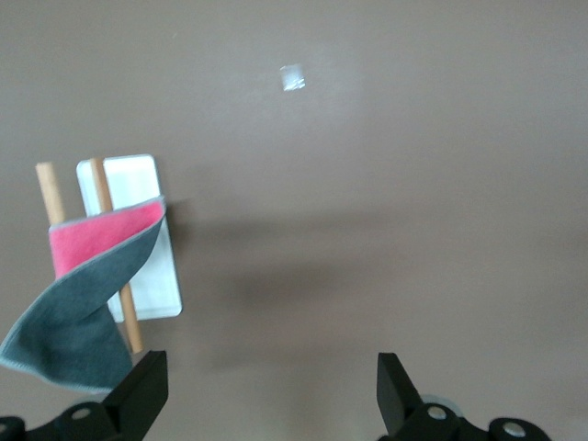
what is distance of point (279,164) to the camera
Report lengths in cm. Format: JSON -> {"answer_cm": 50.3}
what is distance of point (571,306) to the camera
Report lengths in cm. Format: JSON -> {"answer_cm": 56.4}
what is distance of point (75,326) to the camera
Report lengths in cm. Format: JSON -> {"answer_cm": 38.2}
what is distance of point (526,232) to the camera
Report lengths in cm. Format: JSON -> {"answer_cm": 53.6}
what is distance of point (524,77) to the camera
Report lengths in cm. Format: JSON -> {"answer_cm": 48.9}
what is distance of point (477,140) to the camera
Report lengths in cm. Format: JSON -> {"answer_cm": 50.5}
